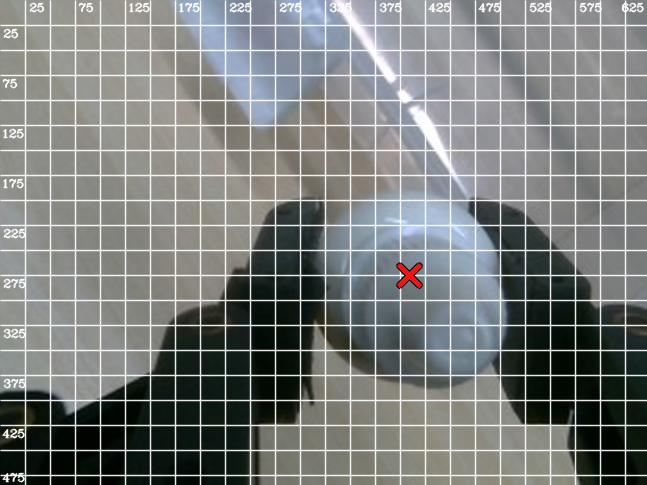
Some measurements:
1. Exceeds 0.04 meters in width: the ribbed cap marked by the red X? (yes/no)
No
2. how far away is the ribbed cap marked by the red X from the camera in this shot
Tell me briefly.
It's 0.074 meters away.
